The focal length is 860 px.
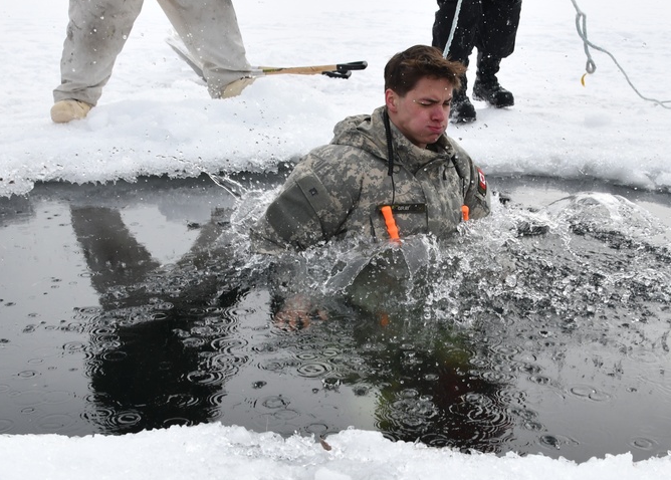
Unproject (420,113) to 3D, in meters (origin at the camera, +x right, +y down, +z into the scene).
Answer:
(0.37, -0.54, 3.71)

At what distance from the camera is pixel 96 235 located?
4.43 metres

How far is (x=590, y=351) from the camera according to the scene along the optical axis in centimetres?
306

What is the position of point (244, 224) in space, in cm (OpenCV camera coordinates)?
(-48, -8, 459)

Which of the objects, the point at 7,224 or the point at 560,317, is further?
the point at 7,224

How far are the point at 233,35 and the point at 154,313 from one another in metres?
3.77

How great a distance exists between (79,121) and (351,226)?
3.07m

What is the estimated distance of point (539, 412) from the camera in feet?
8.83

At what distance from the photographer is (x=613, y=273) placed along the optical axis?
3704 millimetres

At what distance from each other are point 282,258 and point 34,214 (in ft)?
5.41

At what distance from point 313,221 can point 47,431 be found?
1483 mm

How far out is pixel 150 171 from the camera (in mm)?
5494

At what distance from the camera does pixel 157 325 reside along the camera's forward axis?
11.0ft

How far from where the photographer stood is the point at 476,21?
655cm

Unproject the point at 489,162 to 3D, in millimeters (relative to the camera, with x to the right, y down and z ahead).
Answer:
(1012, -511, 5589)

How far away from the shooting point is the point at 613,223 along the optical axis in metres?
4.37

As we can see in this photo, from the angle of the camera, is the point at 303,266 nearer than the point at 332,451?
No

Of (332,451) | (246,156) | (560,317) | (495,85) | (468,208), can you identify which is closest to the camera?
(332,451)

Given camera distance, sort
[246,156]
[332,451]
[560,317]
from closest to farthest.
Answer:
1. [332,451]
2. [560,317]
3. [246,156]

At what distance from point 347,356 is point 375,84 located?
5.11m

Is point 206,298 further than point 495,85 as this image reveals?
No

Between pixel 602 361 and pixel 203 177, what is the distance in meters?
3.15

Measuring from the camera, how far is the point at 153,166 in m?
5.53
